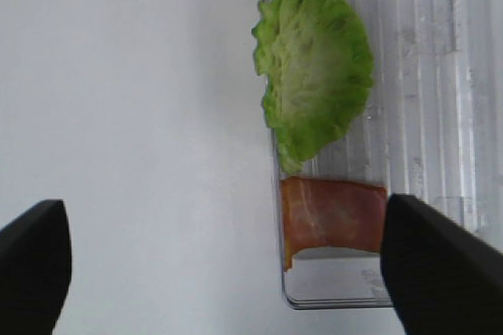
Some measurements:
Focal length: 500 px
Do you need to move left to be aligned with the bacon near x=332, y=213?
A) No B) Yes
A
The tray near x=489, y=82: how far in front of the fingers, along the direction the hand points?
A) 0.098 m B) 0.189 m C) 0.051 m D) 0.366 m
B
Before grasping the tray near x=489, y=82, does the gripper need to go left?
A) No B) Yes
A
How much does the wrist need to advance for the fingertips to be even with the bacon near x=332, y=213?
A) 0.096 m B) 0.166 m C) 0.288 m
B
